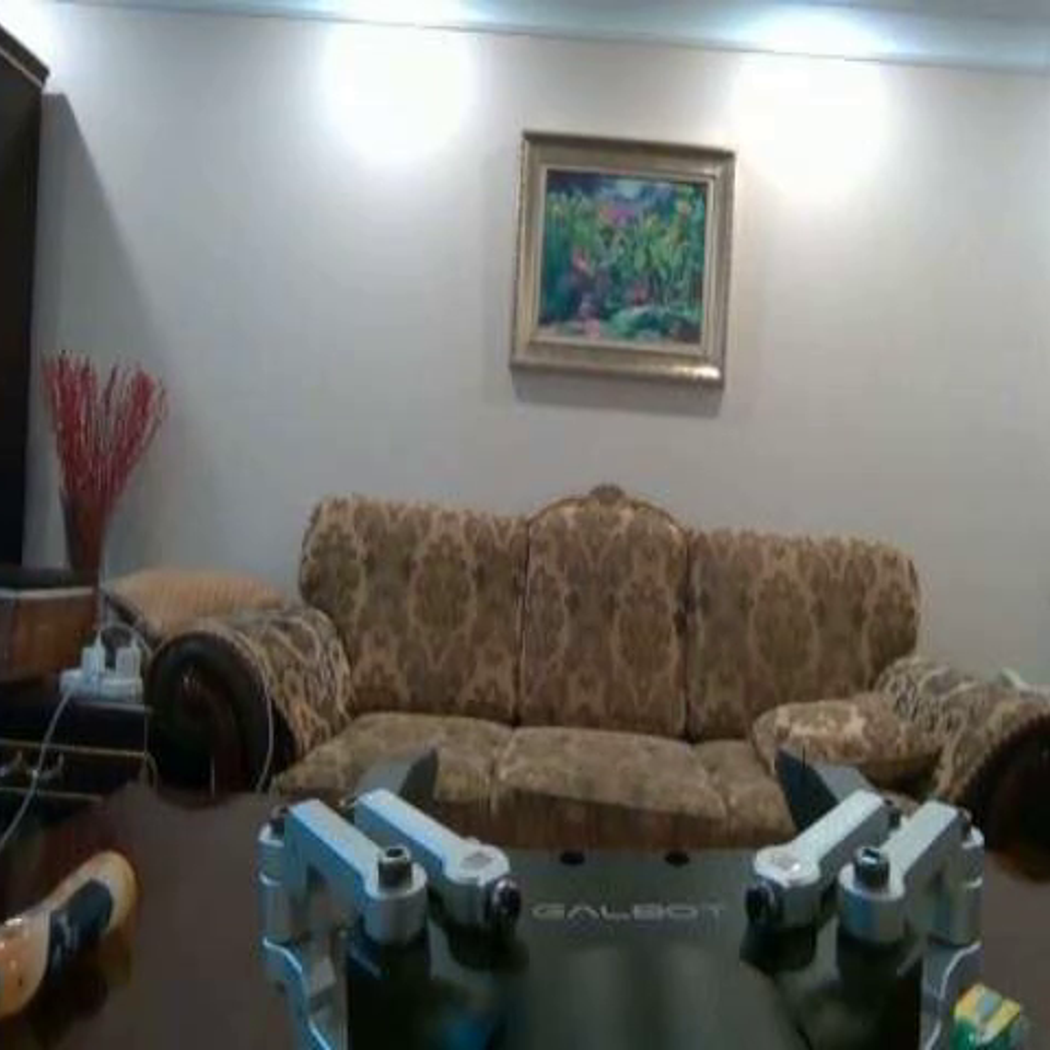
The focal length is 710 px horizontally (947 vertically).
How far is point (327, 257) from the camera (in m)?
2.64
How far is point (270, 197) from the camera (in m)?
2.64
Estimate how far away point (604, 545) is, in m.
2.36
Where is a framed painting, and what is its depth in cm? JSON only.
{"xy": [624, 219], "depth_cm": 263.4}
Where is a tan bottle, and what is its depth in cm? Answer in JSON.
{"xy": [31, 946], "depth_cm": 68.4}
